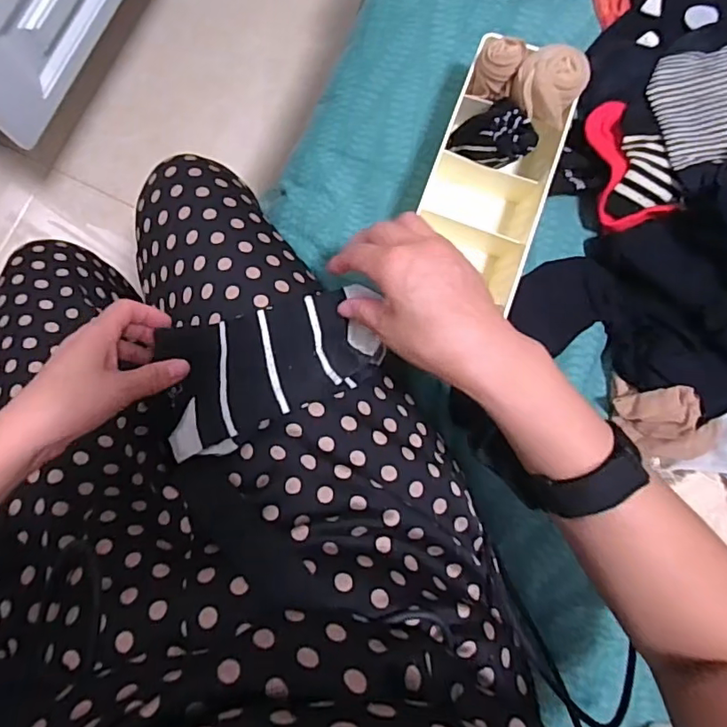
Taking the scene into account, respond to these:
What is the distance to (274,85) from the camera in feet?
3.038

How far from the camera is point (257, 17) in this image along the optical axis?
3.180 feet

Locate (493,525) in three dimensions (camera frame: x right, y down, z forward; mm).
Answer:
(108, 132, 506)

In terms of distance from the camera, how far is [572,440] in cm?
31.3

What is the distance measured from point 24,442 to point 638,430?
0.457 meters

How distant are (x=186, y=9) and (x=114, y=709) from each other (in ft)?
3.597

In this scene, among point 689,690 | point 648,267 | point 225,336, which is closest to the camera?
point 689,690

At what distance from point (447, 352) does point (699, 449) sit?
11.22 inches

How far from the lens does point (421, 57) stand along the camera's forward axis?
49.0 cm

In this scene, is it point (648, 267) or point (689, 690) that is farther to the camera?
point (648, 267)

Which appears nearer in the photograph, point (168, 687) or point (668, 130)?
point (168, 687)

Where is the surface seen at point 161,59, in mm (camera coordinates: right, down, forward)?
(-379, -574, 908)

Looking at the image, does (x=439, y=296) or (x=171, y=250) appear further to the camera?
(x=171, y=250)

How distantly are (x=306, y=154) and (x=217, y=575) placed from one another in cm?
37.6

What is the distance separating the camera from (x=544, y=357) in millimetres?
323

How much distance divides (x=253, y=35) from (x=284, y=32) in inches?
2.41

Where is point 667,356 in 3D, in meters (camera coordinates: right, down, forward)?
(0.244, -0.013, 0.469)

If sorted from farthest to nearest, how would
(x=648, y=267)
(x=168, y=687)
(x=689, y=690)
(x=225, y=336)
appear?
(x=648, y=267), (x=225, y=336), (x=689, y=690), (x=168, y=687)

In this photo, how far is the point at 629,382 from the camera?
0.482m

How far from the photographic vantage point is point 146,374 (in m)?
0.360

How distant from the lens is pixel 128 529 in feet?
1.236

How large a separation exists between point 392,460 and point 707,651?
7.51 inches

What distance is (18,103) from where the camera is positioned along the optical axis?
1.812 ft
